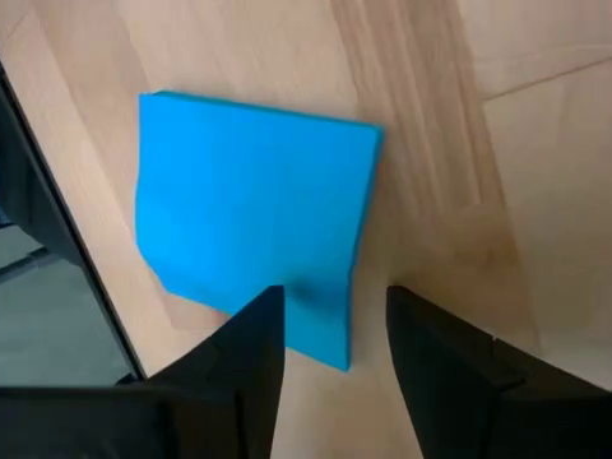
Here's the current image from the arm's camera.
Operator: By how much, and which way, is the blue square notepad located at (255, 203) off to the side of the gripper? In cm, please.
Robot: left by 2.1
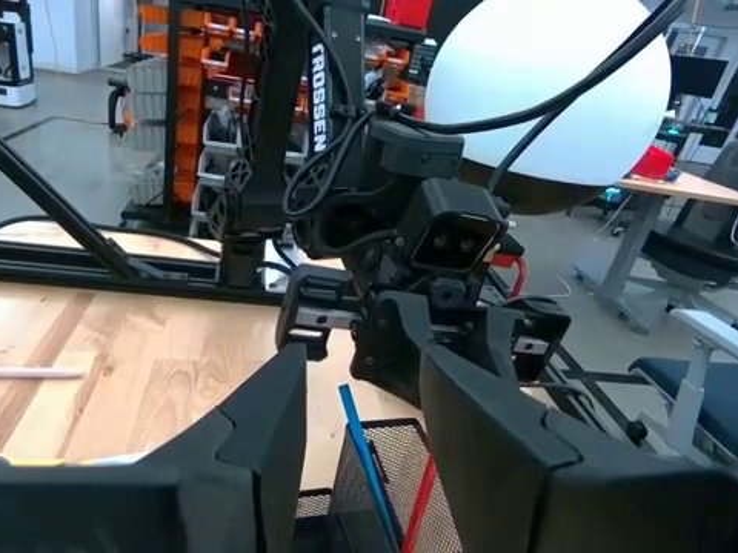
Operator: By how much, and which way, is the blue pen located at (360, 438) off to the side of the gripper? In cm, please.
Robot: right by 2.0
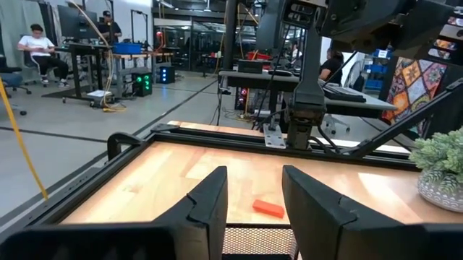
Operator: By how much, and which way, is the small red eraser located at (268, 209) off to the side of the gripper? In cm, please.
Robot: right by 4.3
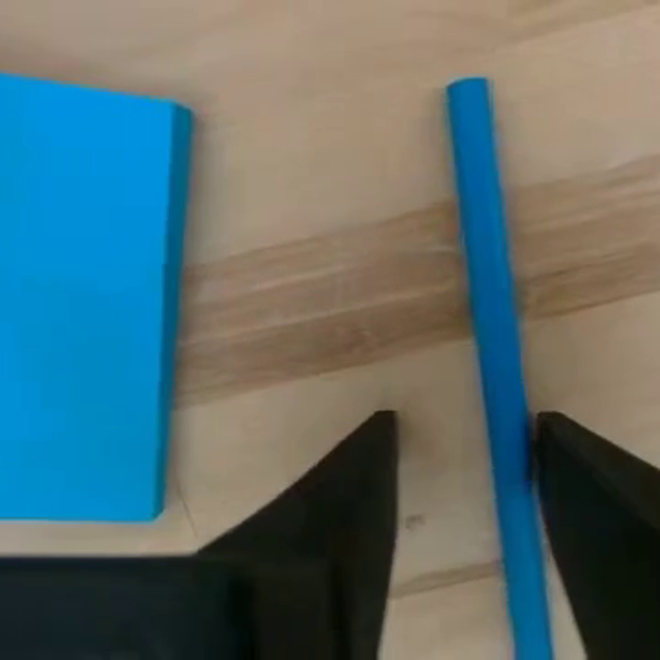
Operator: By how much, and which way, is the blue pencil located at (494, 330) off to the side of the gripper? In cm, please.
Robot: right by 0.4
